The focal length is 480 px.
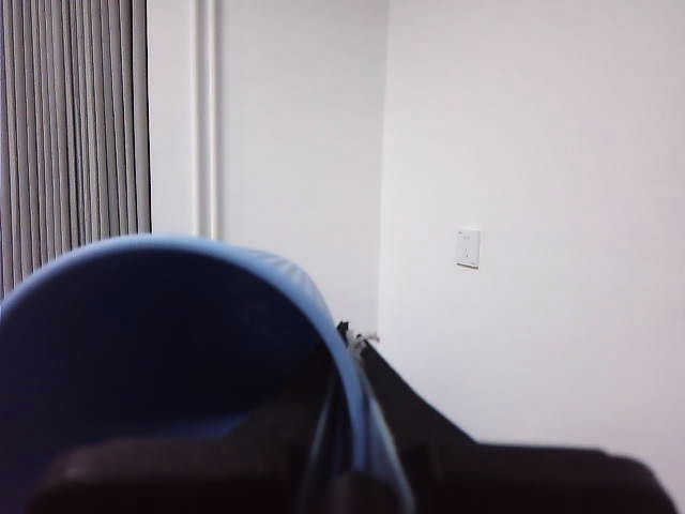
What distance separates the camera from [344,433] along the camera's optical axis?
10.1 cm

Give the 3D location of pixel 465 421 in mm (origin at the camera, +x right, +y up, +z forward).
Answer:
(297, -433, 1262)

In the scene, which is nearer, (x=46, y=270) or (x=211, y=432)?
(x=46, y=270)

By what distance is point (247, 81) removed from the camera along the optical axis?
1.21 meters

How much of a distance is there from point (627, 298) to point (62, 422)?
36.52 inches

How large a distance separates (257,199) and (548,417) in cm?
86.5

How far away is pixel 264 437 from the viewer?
0.08 m

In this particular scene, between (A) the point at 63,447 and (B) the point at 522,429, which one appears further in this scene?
(B) the point at 522,429

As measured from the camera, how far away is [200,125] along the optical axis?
3.841ft

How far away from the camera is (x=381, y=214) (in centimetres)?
142.9

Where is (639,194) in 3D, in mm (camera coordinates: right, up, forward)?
(493, 104, 829)

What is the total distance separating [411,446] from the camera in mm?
75

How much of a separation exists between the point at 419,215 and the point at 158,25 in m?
0.81

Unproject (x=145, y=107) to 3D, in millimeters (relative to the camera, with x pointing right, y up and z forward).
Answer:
(-547, 393, 1289)

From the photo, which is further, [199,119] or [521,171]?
[199,119]

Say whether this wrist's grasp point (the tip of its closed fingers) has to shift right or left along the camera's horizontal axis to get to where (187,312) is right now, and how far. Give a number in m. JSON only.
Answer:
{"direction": "left", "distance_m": 0.057}

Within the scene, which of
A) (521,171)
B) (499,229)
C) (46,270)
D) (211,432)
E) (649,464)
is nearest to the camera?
(46,270)

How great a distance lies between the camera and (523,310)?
3.489ft

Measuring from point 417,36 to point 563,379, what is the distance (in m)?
0.89

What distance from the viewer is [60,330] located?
127 millimetres

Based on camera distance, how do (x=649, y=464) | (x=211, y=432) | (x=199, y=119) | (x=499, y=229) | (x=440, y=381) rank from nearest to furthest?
(x=211, y=432) < (x=649, y=464) < (x=499, y=229) < (x=199, y=119) < (x=440, y=381)

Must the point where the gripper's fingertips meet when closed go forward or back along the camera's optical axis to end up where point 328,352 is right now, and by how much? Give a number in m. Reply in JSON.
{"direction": "back", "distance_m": 0.018}

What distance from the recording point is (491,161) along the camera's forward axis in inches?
42.83

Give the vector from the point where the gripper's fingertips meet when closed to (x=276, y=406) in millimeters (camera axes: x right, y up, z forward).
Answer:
(-14, -2, -43)

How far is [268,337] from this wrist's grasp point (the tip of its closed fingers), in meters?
0.07

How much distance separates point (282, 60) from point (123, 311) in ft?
4.00

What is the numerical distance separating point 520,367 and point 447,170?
1.632 ft
